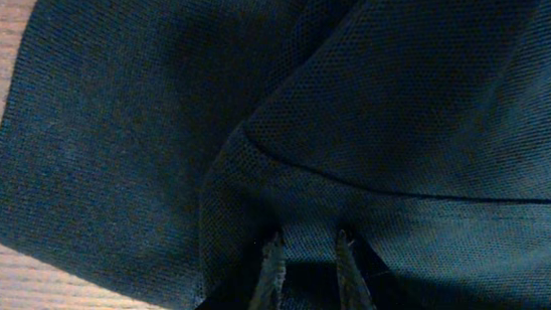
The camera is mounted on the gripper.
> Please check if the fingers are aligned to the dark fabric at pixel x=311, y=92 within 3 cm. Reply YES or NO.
NO.
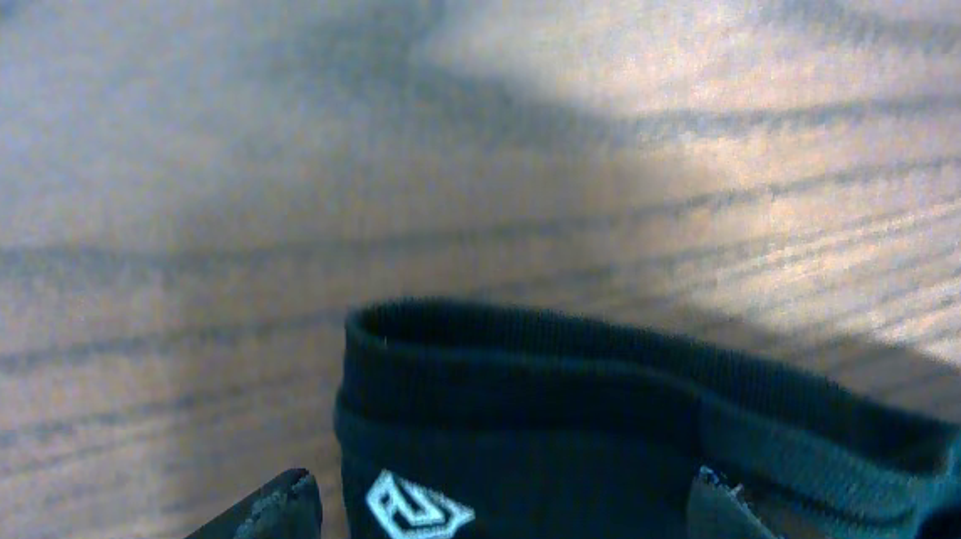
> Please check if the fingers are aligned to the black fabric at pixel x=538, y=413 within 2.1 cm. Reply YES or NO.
YES.
